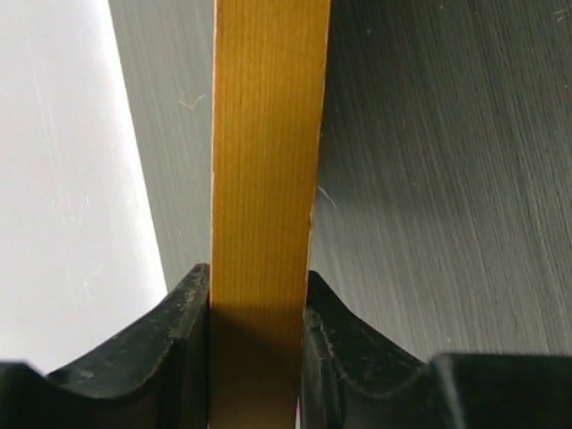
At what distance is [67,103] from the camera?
0.636 metres

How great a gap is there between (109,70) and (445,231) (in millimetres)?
517

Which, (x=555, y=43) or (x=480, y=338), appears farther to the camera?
(x=480, y=338)

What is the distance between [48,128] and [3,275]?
180mm

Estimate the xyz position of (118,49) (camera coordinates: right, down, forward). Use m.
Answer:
(-0.206, -0.201, 0.637)

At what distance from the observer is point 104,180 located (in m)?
0.651

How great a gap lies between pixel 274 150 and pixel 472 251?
214 millimetres

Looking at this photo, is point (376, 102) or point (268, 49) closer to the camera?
point (268, 49)

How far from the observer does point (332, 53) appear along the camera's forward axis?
346 mm

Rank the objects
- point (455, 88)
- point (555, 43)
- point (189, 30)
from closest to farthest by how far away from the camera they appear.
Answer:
point (555, 43) < point (455, 88) < point (189, 30)

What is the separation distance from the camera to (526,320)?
0.268 m

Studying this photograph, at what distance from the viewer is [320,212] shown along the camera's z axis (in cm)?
38.2

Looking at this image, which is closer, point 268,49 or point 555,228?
point 268,49

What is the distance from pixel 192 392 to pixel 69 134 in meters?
0.597

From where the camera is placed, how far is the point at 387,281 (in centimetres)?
34.0

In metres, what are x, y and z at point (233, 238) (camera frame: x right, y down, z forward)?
(-0.011, 0.005, 0.107)

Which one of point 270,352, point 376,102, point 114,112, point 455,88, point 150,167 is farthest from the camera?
point 114,112

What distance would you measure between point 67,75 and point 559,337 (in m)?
0.599

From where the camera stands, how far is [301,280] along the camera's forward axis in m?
0.111

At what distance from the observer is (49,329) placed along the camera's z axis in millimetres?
596

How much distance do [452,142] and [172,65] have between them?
0.337 meters

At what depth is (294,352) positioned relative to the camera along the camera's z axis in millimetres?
117

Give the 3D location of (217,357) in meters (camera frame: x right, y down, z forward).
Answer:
(-0.015, 0.031, 0.116)
